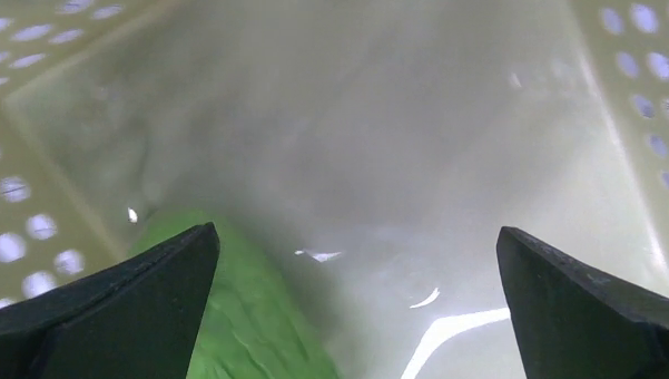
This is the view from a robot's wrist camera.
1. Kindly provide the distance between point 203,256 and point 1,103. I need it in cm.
9.2
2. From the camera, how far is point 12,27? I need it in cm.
12.6
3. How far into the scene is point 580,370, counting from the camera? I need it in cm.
9.1
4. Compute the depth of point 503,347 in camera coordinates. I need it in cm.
19.8
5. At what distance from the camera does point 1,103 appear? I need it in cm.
16.5
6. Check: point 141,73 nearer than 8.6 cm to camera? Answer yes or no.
No.
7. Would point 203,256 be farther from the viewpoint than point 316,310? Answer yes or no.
No.
